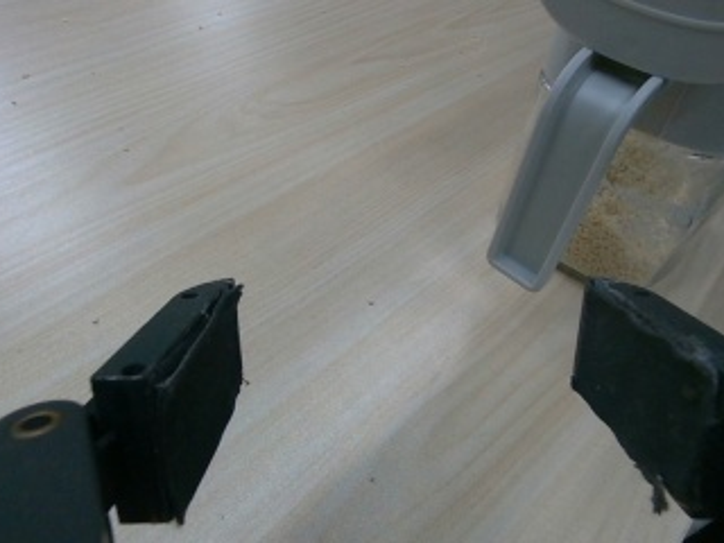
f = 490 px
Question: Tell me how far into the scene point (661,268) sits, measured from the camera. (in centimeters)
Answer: 19 centimeters or so.

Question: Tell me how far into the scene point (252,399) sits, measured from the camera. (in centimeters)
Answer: 16 centimeters or so.

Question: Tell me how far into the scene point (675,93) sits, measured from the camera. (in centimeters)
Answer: 13 centimeters or so.

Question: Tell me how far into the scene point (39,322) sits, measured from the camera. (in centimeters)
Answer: 18 centimeters or so.

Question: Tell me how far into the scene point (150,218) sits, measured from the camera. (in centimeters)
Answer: 22 centimeters or so.

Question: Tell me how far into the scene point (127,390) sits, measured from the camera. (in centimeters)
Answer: 6 centimeters or so.

